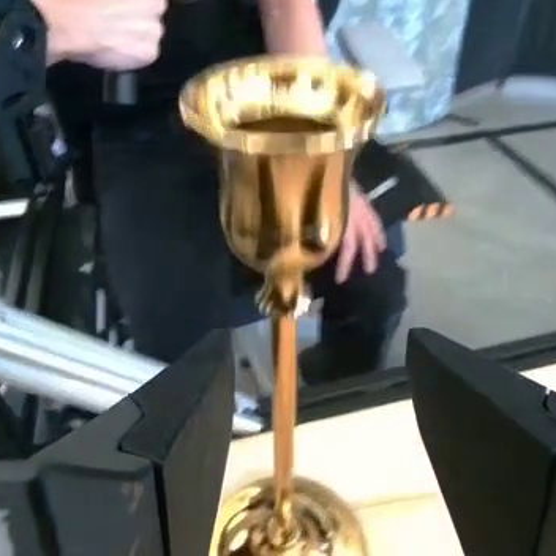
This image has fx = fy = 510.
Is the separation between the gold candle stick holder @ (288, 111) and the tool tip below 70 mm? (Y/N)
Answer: Y
